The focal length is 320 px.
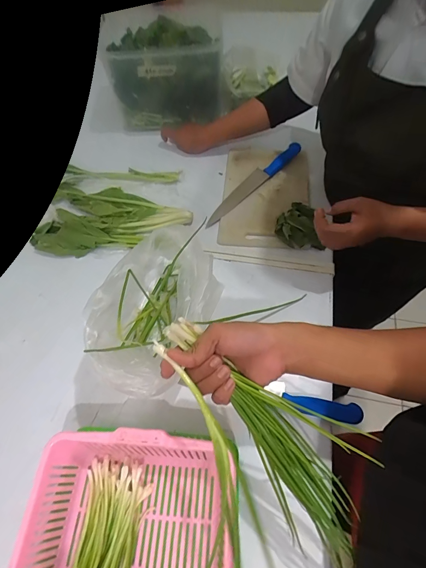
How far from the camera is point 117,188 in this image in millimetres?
770

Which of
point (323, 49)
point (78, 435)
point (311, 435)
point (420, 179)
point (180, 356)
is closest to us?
point (180, 356)

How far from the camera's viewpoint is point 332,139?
554 mm

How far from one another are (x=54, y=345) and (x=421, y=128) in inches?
28.57

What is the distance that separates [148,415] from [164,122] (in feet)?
2.524

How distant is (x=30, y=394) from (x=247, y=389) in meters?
0.444

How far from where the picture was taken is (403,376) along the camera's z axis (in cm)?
32.8

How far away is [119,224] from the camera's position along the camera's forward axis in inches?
27.46

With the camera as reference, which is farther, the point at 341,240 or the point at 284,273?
the point at 284,273

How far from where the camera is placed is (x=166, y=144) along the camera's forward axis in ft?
2.842

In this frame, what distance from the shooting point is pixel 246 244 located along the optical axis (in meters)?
0.662

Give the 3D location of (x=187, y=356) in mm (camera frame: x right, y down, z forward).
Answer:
(-27, 77, 333)

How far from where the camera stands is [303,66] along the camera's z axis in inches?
27.50

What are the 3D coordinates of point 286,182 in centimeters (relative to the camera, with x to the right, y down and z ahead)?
(17.7, -24.5, 75.8)

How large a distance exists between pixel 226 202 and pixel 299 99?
0.287 metres

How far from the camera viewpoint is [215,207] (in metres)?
0.745

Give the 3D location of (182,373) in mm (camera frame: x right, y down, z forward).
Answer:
(-32, 95, 336)

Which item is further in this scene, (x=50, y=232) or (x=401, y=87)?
(x=50, y=232)

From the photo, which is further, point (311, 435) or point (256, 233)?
point (256, 233)

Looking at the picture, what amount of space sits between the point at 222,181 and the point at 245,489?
63.7cm

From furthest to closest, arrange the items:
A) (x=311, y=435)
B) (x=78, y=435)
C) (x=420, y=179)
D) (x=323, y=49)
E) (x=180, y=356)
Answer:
(x=323, y=49) > (x=420, y=179) > (x=311, y=435) > (x=78, y=435) > (x=180, y=356)

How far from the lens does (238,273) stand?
0.630 metres

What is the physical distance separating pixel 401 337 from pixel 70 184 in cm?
77.3
